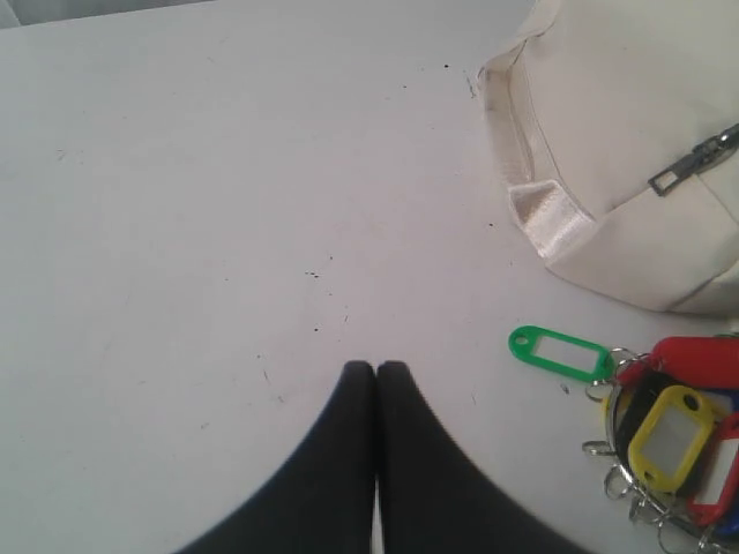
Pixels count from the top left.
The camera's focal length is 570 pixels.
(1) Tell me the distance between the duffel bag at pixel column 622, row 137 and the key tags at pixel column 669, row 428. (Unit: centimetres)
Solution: Around 14 cm
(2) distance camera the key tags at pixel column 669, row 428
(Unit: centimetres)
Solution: Around 22 cm
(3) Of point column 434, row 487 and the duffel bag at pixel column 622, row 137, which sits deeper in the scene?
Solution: The duffel bag at pixel column 622, row 137
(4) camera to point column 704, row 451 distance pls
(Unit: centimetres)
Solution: Around 22 cm
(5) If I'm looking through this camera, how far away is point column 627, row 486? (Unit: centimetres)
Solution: Around 22 cm
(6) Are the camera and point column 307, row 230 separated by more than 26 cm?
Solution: Yes
